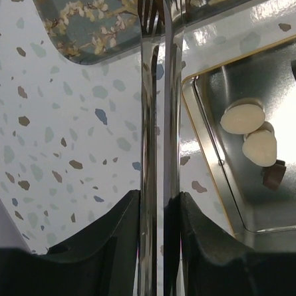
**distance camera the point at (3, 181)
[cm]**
43.2 cm

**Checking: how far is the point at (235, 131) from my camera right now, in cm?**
23.5 cm

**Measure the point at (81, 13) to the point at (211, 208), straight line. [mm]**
252 mm

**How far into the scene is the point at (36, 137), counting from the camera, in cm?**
36.7 cm

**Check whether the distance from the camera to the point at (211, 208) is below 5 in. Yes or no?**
no

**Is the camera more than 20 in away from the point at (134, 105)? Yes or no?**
no

